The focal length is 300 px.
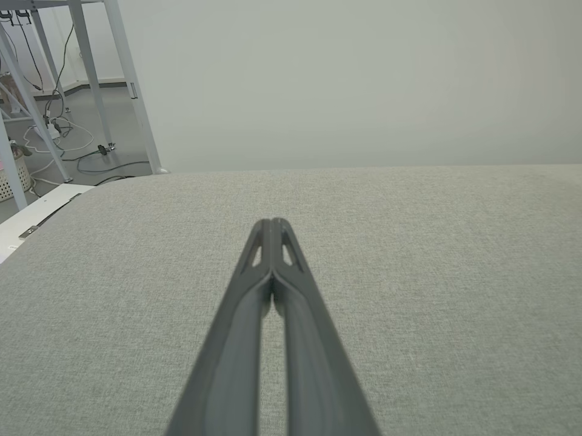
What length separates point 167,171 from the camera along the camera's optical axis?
747 mm

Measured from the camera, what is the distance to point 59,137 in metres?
1.653

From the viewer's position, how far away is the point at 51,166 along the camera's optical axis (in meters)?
1.311

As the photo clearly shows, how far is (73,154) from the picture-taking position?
4.786ft

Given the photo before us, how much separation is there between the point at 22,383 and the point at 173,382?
0.117 metres

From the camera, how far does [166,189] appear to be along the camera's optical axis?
16.80 inches

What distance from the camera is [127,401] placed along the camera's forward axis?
19.9 centimetres

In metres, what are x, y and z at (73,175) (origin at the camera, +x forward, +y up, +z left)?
(1.269, 0.200, 1.017)

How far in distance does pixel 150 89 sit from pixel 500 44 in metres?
0.705

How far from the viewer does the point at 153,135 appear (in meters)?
0.689

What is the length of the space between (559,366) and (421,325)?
0.093 metres

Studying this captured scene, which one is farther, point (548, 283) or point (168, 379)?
point (548, 283)

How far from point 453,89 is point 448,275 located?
487mm

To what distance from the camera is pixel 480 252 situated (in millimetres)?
307

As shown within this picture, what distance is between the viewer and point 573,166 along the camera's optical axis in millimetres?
498

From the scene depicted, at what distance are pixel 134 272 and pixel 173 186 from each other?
0.183m

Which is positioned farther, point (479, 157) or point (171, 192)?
point (479, 157)

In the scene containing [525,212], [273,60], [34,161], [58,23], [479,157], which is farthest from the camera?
[58,23]

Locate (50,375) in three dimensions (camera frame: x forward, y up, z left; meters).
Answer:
(0.206, -0.122, 0.183)

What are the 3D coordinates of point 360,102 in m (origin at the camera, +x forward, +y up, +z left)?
(0.631, 0.243, -0.145)

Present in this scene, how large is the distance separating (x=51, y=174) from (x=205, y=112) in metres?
1.100

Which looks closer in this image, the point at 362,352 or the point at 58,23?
the point at 362,352

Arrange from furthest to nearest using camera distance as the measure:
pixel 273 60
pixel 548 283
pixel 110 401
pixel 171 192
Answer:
pixel 273 60 > pixel 171 192 > pixel 548 283 > pixel 110 401
